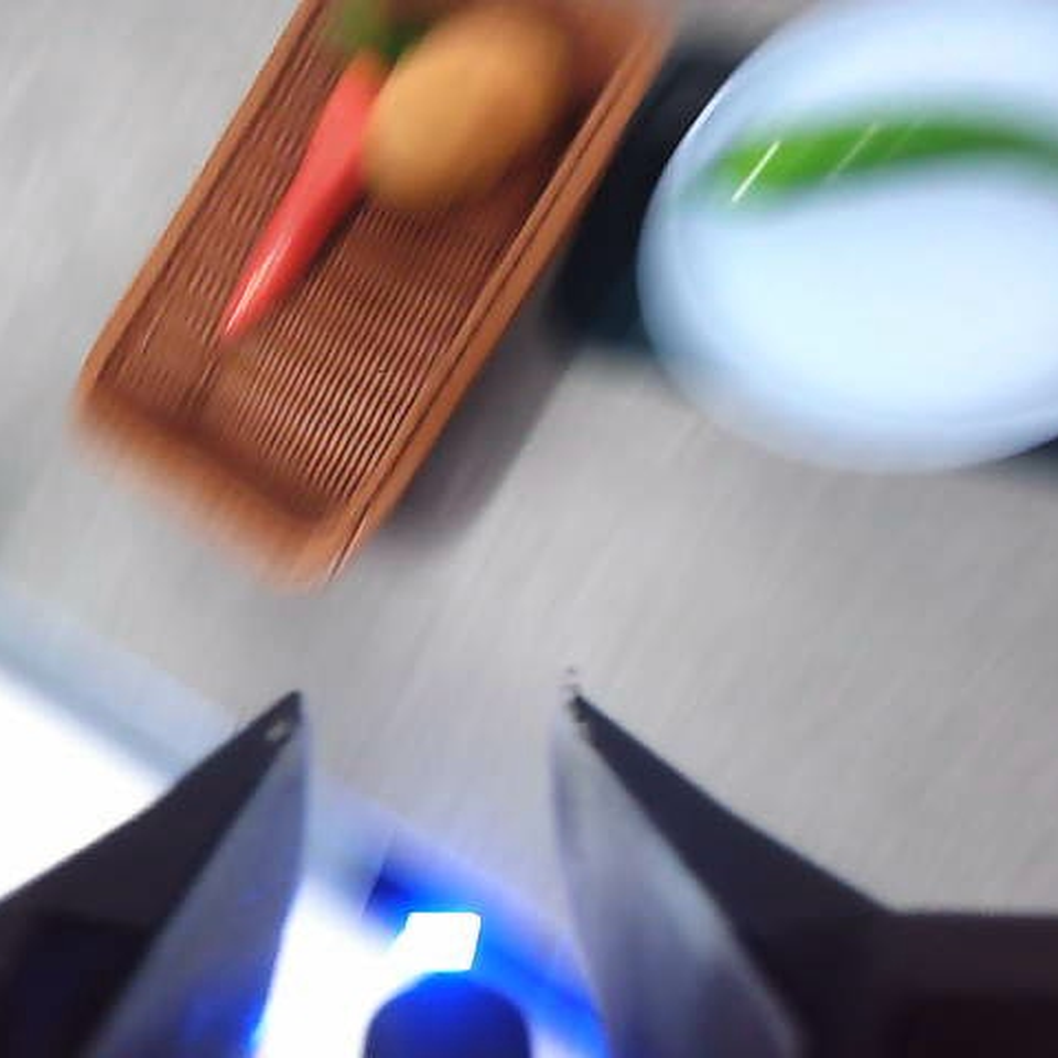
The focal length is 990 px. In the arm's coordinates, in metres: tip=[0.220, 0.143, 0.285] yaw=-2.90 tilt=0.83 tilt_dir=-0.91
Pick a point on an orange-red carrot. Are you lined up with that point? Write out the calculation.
Orange-red carrot: pixel (329, 186)
Spot straight below the gripper: (726, 846)
Gap right in the image: about -0.148 m
Gap up in the image: about 0.302 m
Image right, in the arm's axes = (cos(yaw), sin(yaw)) = (cos(-2.90), sin(-2.90)) = (-0.971, -0.239)
Image up, in the arm's axes = (-sin(yaw), cos(yaw)) = (0.239, -0.971)
Move = gap right * image right + gap up * image up = -0.148 * (-0.971, -0.239) + 0.302 * (0.239, -0.971) = (0.216, -0.258) m
Target = tip + move = (0.220, 0.143) + (0.216, -0.258) = (0.436, -0.115) m
Distance to move = sqrt(0.216^2 + (-0.258)^2) = 0.336 m
Lined up (within 0.02 m)? 0.336 >= 0.02, so no
